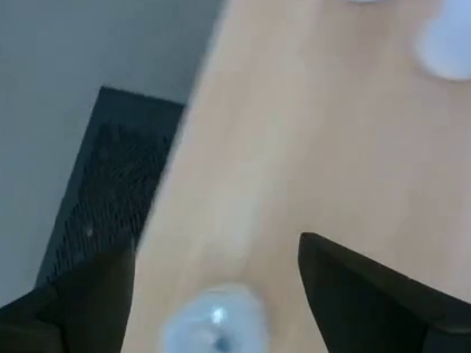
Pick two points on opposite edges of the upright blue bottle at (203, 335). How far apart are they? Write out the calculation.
Actual size ≈ 4.7 cm
Endpoints: (163, 335), (267, 335)
Size in pixels = 267 - 163 = 104 px
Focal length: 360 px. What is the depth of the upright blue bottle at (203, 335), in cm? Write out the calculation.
Depth = focal length · actual size / size in pixels = 360 · 4.7 / 104 = 16.3 cm
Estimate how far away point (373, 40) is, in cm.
16.6
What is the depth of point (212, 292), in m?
0.167
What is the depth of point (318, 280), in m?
0.093
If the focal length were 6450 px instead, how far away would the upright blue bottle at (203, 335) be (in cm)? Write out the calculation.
Depth = focal length · actual size / size in pixels = 6450 · 4.7 / 104 = 291.5 cm
